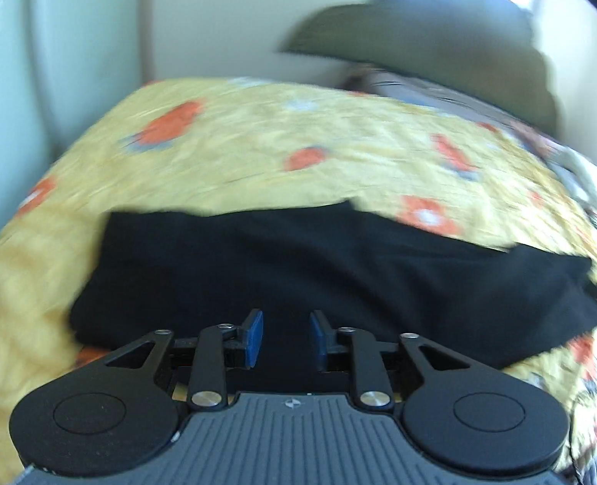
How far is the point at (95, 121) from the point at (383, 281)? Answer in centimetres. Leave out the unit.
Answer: 117.3
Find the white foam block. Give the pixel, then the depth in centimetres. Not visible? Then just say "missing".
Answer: missing
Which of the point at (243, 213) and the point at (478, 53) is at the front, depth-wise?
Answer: point at (243, 213)
